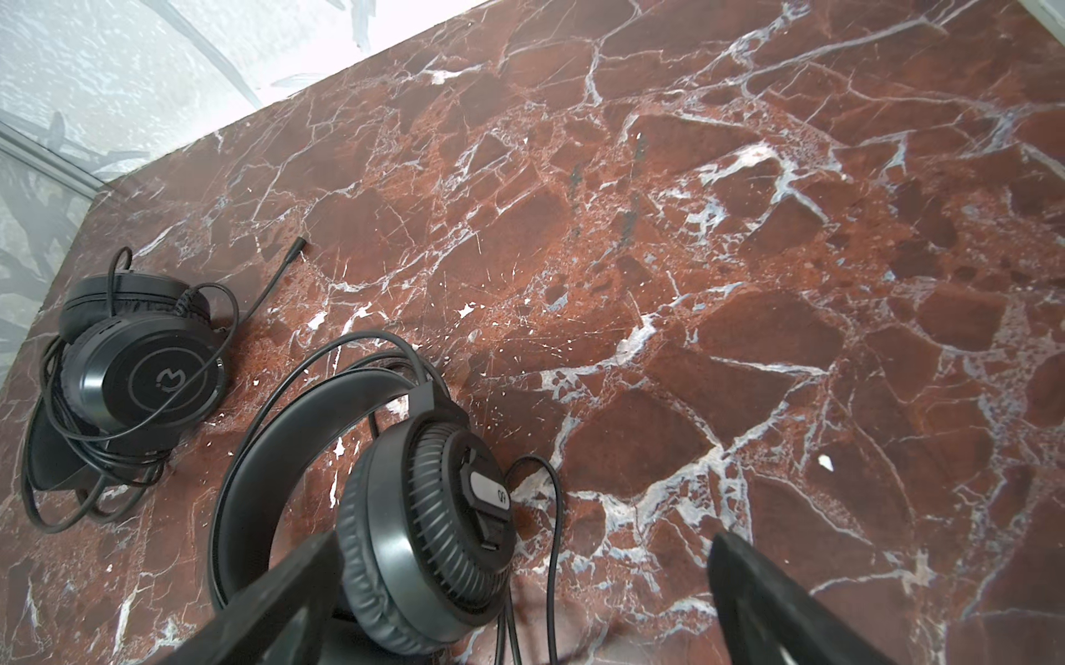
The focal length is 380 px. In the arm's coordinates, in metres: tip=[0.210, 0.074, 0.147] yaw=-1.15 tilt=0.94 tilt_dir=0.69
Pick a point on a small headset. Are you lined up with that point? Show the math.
Small headset: at (427, 536)
Spot straight below the gripper: (598, 529)
Gap right in the image ≈ -0.056 m
Gap up in the image ≈ 0.000 m
Image right, in the arm's axes = (cos(yaw), sin(yaw)) = (cos(-1.15), sin(-1.15)) = (0.408, -0.913)
Image up, in the arm's axes = (-sin(yaw), cos(yaw)) = (0.913, 0.408)
Move = gap right × image right + gap up × image up = -0.056 × (0.408, -0.913) + 0.000 × (0.913, 0.408) = (-0.023, 0.051) m
New position = tip + move = (0.210, 0.074) + (-0.023, 0.051) = (0.187, 0.125) m
Distance to move = √((-0.023)² + 0.051²) = 0.056 m
Lined up (within 0.02 m)? 0.056 ≥ 0.02, so no
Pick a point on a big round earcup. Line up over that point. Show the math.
Big round earcup: at (146, 292)
Spot straight below the gripper: (598, 529)
Gap right in the image ≈ -0.372 m
Gap up in the image ≈ 0.180 m
Image right, in the arm's axes = (cos(yaw), sin(yaw)) = (cos(-1.15), sin(-1.15)) = (0.408, -0.913)
Image up, in the arm's axes = (-sin(yaw), cos(yaw)) = (0.913, 0.408)
Move = gap right × image right + gap up × image up = -0.372 × (0.408, -0.913) + 0.180 × (0.913, 0.408) = (0.013, 0.413) m
New position = tip + move = (0.210, 0.074) + (0.013, 0.413) = (0.223, 0.487) m
Distance to move = √(0.013² + 0.413²) = 0.413 m
Lined up before the move (within 0.02 m)? 0.413 ≥ 0.02, so no
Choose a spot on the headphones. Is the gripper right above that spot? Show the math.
Headphones: at (135, 377)
Spot straight below the gripper: (598, 529)
Gap right in the image ≈ -0.342 m
Gap up in the image ≈ 0.102 m
Image right, in the arm's axes = (cos(yaw), sin(yaw)) = (cos(-1.15), sin(-1.15)) = (0.408, -0.913)
Image up, in the arm's axes = (-sin(yaw), cos(yaw)) = (0.913, 0.408)
Move = gap right × image right + gap up × image up = -0.342 × (0.408, -0.913) + 0.102 × (0.913, 0.408) = (-0.046, 0.354) m
New position = tip + move = (0.210, 0.074) + (-0.046, 0.354) = (0.164, 0.428) m
Distance to move = √((-0.046)² + 0.354²) = 0.357 m
Lined up (within 0.02 m)? 0.357 ≥ 0.02, so no
